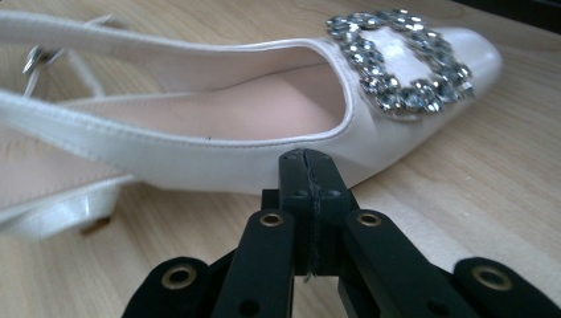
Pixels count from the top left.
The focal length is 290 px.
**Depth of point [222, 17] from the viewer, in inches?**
Roughly 8.4 in

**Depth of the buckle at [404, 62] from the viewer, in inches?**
Roughly 4.3 in

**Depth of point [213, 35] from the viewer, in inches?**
Roughly 8.1 in

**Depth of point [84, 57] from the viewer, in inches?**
Roughly 9.2 in

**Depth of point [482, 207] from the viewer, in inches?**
Roughly 4.5 in

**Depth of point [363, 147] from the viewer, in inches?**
Roughly 3.9 in

